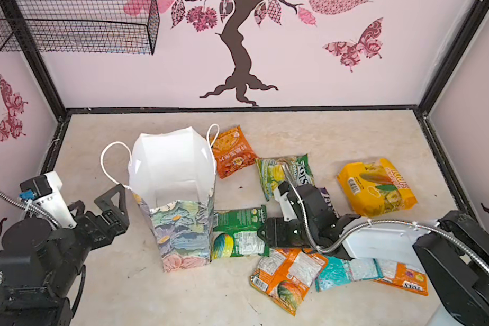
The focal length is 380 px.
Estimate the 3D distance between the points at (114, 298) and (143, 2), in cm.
70.4
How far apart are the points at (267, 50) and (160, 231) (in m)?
0.638
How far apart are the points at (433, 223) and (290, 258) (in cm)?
41.2
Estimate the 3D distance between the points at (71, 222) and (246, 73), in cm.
76.3
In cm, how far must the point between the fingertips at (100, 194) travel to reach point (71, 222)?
10.5
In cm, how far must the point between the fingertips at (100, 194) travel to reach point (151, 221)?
11.0
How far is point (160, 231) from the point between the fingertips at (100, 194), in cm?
14.7
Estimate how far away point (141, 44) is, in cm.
88.8
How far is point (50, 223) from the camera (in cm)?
48.5
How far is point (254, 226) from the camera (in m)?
0.935
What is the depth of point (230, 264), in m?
0.911
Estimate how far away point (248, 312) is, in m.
0.846
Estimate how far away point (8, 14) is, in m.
0.953
